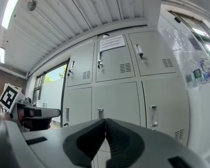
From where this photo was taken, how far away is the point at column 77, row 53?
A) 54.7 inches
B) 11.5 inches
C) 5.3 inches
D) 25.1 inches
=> D)
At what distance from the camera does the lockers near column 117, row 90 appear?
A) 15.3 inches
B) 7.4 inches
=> A)
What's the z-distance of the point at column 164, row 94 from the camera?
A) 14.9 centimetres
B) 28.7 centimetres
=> B)
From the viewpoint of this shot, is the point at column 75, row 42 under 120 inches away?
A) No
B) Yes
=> B)
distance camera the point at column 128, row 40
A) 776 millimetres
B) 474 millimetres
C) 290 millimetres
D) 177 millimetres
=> B)
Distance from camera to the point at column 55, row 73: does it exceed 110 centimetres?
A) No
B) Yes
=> B)
